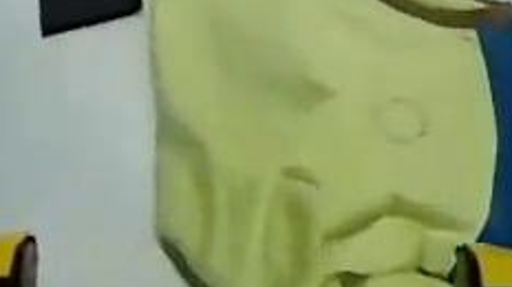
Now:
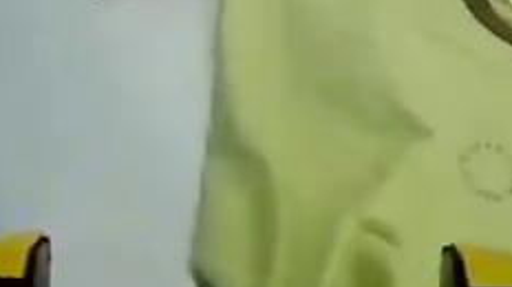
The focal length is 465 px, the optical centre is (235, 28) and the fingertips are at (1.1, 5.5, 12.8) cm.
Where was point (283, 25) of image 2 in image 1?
[208, 33]
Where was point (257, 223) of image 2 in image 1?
[199, 188]
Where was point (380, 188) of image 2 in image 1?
[299, 145]
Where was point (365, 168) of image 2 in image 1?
[286, 133]
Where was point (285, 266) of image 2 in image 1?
[226, 214]
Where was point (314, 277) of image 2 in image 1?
[249, 217]
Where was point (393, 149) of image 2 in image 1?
[312, 115]
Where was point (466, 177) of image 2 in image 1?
[379, 128]
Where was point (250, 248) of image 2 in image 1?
[196, 207]
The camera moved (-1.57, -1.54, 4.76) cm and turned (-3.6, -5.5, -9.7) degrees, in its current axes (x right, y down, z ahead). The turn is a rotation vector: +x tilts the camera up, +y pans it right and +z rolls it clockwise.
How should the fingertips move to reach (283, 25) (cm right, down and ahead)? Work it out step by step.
Same point in image 1: (208, 33)
Lens distortion: small
Without the rotation = (208, 33) rotated by (3.6, 5.5, 9.7) degrees = (254, 3)
Parallax in x = 254 - 283 = -29 px
Pixels from centre = 254 - 235 = 19 px
Depth = (focal length * move right - pixels from centre * move ahead) / parallax = (465 * (-1.57) - 19 * 4.76) / (-29) = (-730.05 - 90.44) / (-29) = -820.49 / (-29) = 28.3 cm
Right of the camera = (x - centre x) * depth / focal length = (283 - 235) * 28.3 / 465 = 2.9 cm
Down from the camera = (y - centre y) * depth / focal length = (25 - 28) * 28.3 / 465 = -0.2 cm
From the fingertips = (right, down, depth) - fingertips = (2.9, -0.2, 28.3) - (1.1, 5.5, 12.8) = (1.8, -5.7, 15.5) cm
Between the fingers? no
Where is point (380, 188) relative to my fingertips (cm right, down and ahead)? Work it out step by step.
Same point in image 1: (299, 145)
Lens distortion: too large to triangulate
Depth ≈ 17.4 cm
Right of the camera ≈ 5.9 cm
Down from the camera ≈ 6.5 cm
From the fingertips = (right, down, depth) - fingertips = (5.9, 6.5, 17.4) - (1.1, 5.5, 12.8) = (4.8, 1.0, 4.6) cm
Between the fingers? no
